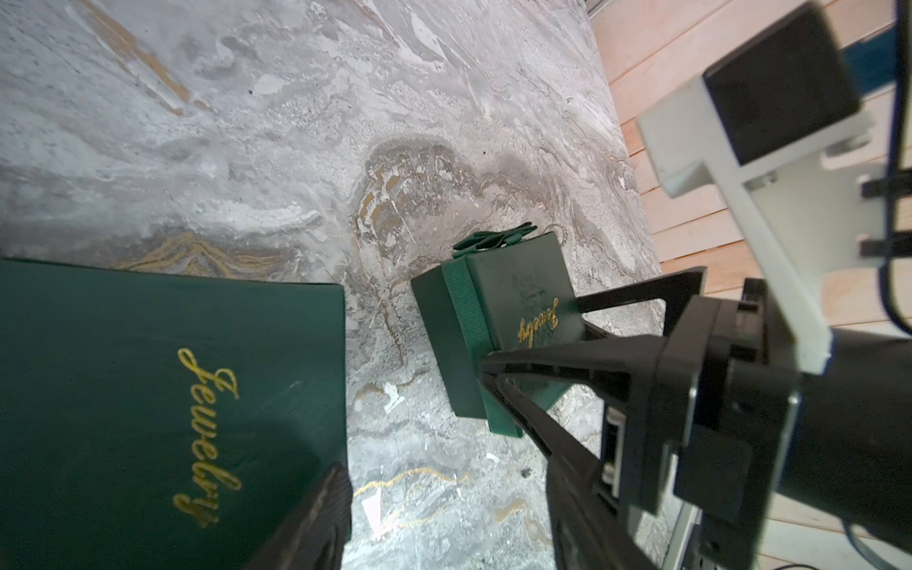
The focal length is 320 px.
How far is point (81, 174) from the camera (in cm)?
10.7
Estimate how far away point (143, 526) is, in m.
0.08
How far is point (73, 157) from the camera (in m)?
0.11
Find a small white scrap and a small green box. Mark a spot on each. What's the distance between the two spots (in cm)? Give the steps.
Small white scrap: at (391, 390), depth ≈ 16.5 cm
Small green box: at (495, 299), depth ≈ 15.3 cm
Gap across the image ≈ 6.8 cm
Depth gap = 16.5 − 15.3 = 1.2 cm
Total distance = √(gap across the image² + depth gap²) = √(6.8² + 1.2²) = 6.9 cm
